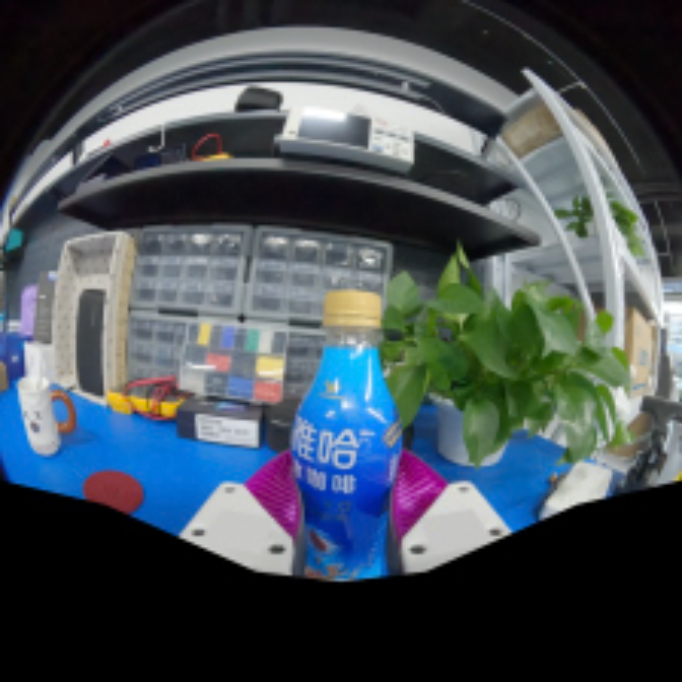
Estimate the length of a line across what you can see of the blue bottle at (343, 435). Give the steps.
Actual span ≈ 4.4 cm
Edge pixels: (293, 435), (400, 435)
Span in the image = 400 - 293 = 107 px
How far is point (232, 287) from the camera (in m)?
0.477
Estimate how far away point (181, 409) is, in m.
0.353
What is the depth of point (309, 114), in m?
0.299
